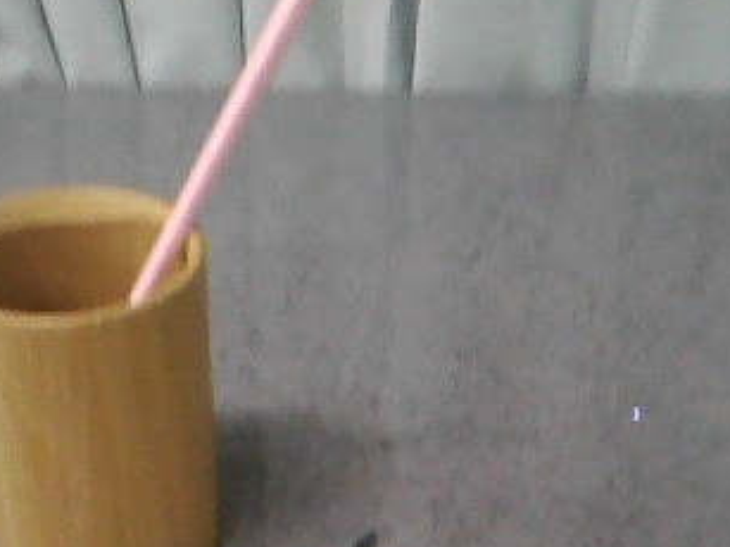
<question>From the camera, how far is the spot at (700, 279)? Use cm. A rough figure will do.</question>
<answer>The camera is 58 cm from the spot at (700, 279).</answer>
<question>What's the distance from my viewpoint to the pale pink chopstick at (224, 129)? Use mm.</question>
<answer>Estimated at 346 mm.</answer>
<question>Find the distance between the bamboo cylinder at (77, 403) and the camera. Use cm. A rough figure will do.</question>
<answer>The bamboo cylinder at (77, 403) sits about 33 cm away.</answer>
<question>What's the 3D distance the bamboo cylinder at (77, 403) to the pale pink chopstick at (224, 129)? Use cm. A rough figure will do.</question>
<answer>It's about 9 cm.</answer>
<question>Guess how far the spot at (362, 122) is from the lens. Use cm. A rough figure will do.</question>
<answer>73 cm or so.</answer>
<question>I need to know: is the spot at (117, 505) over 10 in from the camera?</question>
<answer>yep</answer>
